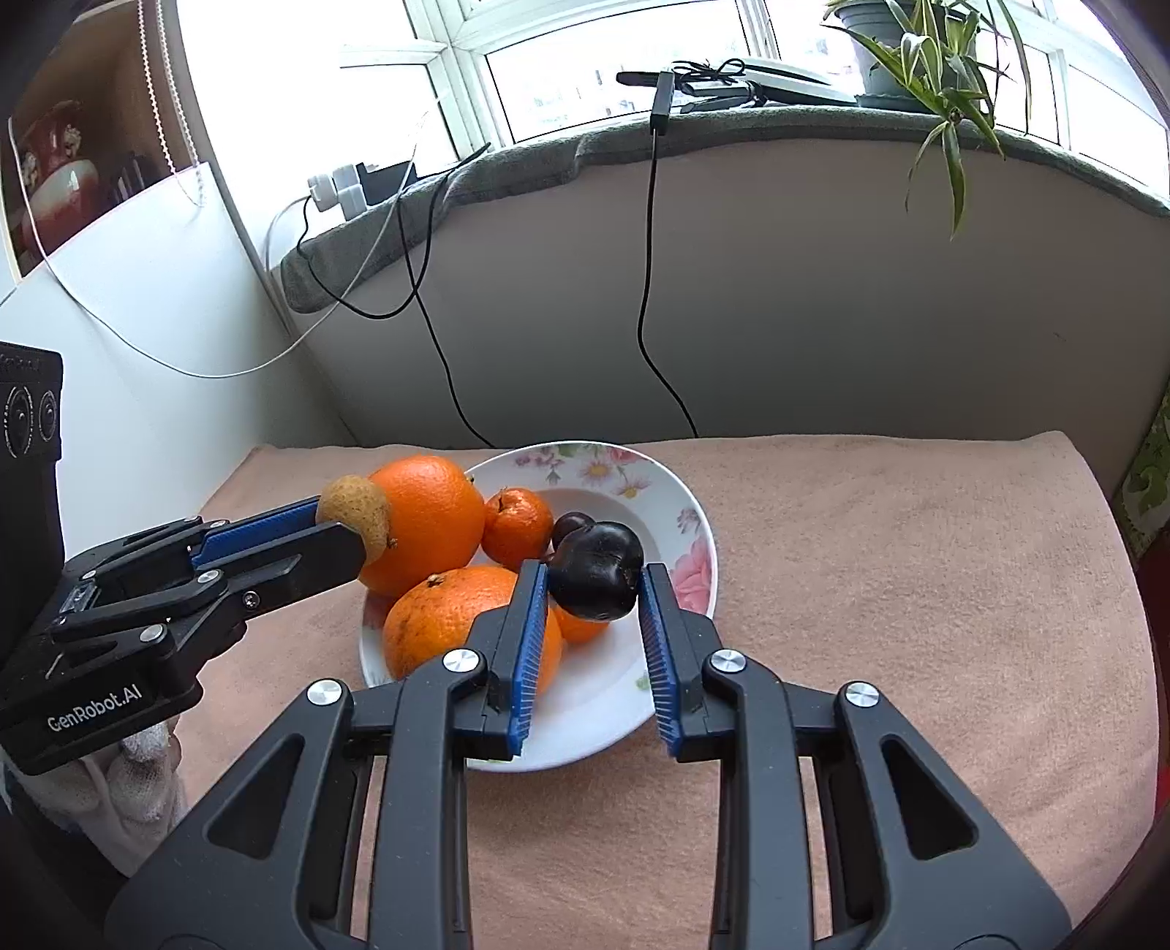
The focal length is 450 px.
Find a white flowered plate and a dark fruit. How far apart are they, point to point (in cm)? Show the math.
White flowered plate: pixel (599, 694), depth ~ 16.2 cm
Dark fruit: pixel (594, 565), depth ~ 11.2 cm
Gap in the image plane ~ 6.6 cm
Depth gap = 16.2 - 11.2 = 5.0 cm
Total distance = sqrt(gap in the image plane**2 + depth gap**2) = sqrt(6.6**2 + 5.0**2) = 8.3 cm
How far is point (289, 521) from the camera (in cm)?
13.0
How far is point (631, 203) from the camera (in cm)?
31.0
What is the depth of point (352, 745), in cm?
6.0
